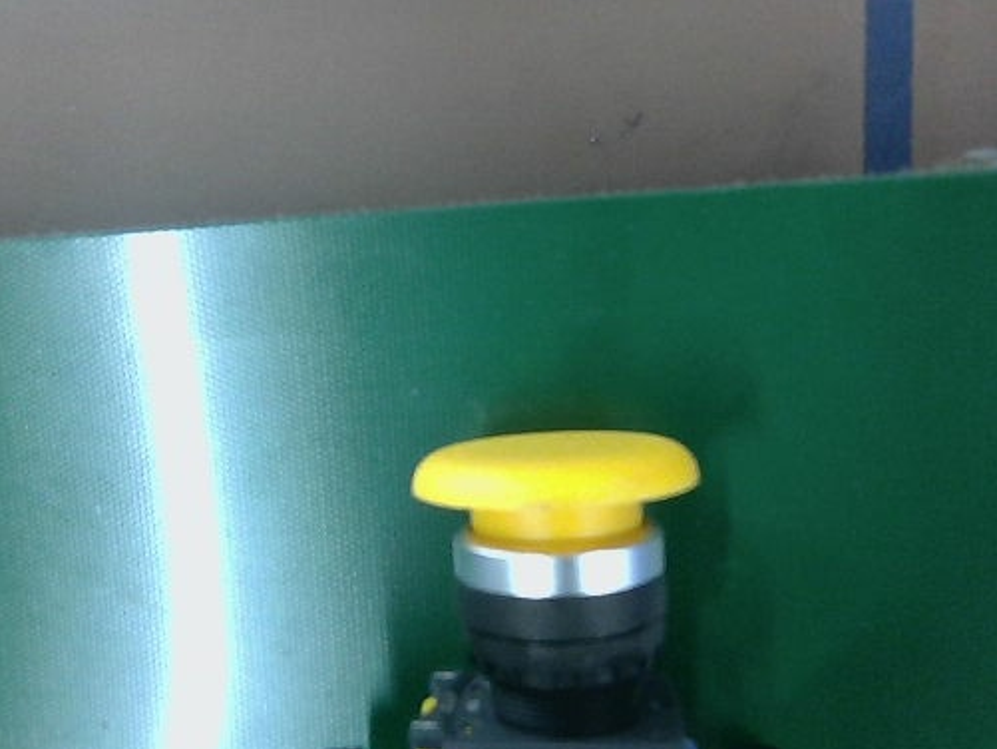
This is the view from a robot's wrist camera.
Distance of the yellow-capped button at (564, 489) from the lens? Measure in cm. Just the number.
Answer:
12.9
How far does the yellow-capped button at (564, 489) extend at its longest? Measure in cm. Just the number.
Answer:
4.1
